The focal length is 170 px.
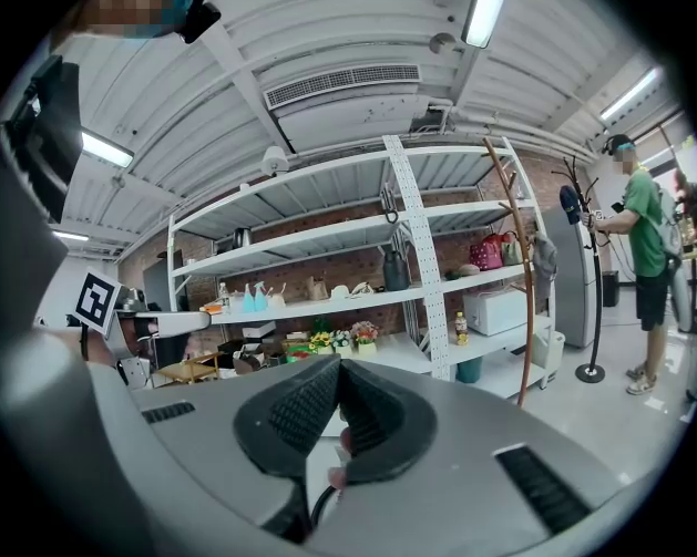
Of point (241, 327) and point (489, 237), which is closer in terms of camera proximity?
point (489, 237)

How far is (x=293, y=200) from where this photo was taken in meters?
1.294

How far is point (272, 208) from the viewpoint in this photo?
1315mm

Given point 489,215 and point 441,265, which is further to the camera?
point 441,265

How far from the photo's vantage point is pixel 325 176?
104.5cm

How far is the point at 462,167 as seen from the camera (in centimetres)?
105.3

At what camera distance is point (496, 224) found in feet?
4.437

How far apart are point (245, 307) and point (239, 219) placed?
0.882 meters

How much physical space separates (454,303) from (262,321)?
1871 mm

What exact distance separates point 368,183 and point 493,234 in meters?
1.039

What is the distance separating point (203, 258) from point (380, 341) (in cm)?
230.4

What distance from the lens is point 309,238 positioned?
0.904m

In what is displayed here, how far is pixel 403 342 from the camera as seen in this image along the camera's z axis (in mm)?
1193

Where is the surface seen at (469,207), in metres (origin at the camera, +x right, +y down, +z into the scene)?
(0.707, -0.415, 0.821)

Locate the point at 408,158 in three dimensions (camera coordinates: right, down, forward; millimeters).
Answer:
(400, -796, 947)

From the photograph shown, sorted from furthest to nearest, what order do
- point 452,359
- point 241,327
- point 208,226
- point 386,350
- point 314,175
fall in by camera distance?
point 241,327 > point 208,226 > point 386,350 > point 314,175 > point 452,359

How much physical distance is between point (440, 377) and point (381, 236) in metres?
1.017

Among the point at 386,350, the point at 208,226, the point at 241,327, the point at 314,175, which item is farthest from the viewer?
the point at 241,327

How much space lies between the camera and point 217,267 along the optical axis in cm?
114.8

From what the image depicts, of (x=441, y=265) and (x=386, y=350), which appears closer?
(x=386, y=350)

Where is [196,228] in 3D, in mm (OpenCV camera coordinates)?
(-1462, -485, 1251)

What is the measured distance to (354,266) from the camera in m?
1.545

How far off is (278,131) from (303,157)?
36.7 centimetres
